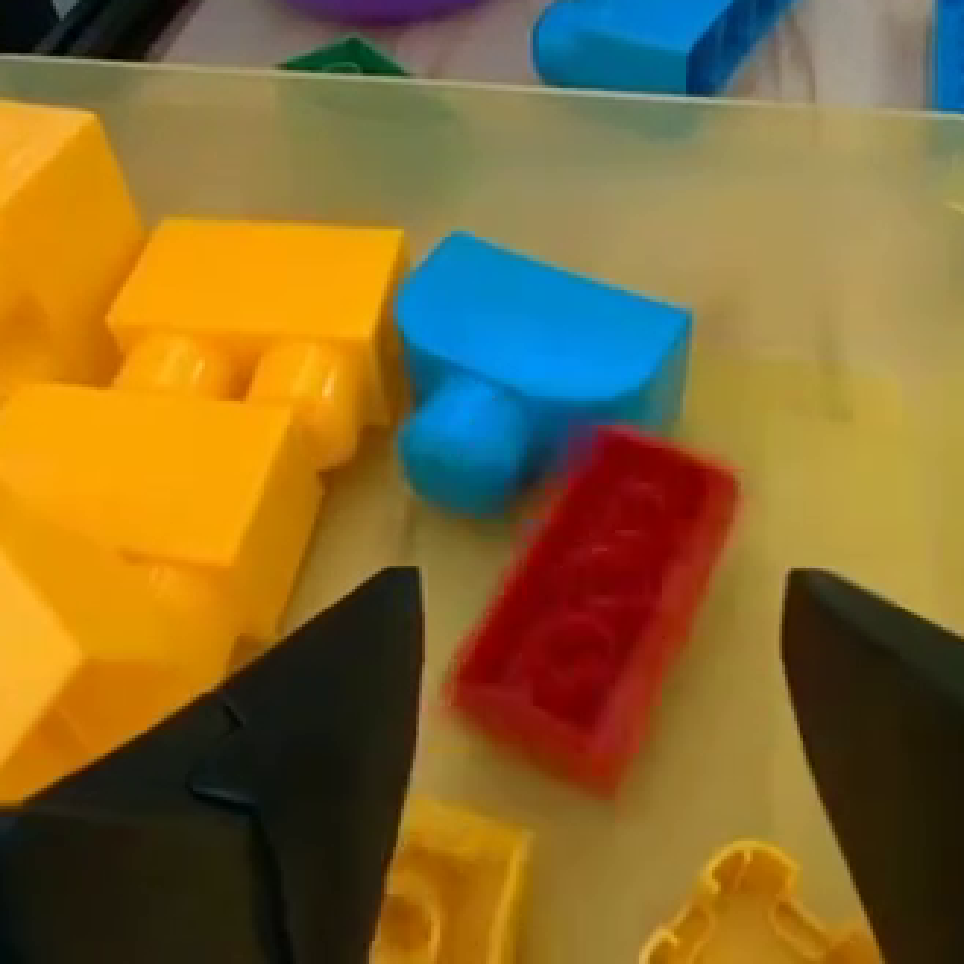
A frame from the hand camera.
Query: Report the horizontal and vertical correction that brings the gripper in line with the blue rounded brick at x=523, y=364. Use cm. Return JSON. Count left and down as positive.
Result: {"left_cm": 1, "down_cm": 0}
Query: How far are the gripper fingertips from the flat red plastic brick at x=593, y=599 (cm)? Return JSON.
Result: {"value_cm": 7}
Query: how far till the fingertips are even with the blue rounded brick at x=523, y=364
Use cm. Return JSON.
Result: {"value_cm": 10}
